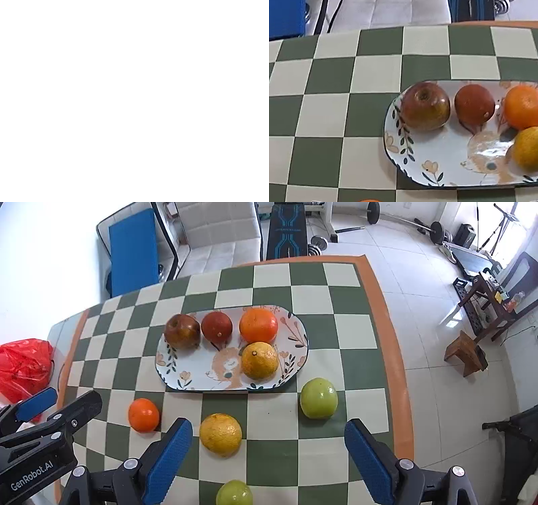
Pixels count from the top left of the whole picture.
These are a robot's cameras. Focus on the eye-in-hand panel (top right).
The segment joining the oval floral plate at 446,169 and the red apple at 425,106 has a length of 87 mm.
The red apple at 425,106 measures 65 mm across.
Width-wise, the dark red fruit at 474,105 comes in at 53 mm.
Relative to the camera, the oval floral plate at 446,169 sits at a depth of 362 mm.
